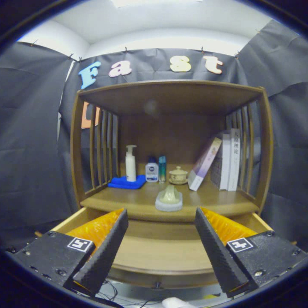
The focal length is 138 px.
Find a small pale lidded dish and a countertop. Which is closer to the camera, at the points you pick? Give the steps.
Small pale lidded dish: pixel (169, 198), depth ≈ 34.3 cm
Countertop: pixel (142, 199), depth ≈ 41.9 cm
Compare the depths: 34.3 < 41.9
Closer: small pale lidded dish
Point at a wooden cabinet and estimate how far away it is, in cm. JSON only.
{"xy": [171, 91], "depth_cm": 36.0}
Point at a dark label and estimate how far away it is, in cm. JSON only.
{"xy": [152, 172], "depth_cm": 62.5}
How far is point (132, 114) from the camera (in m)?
0.625
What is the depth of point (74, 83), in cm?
97.3
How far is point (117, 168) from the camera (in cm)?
65.5
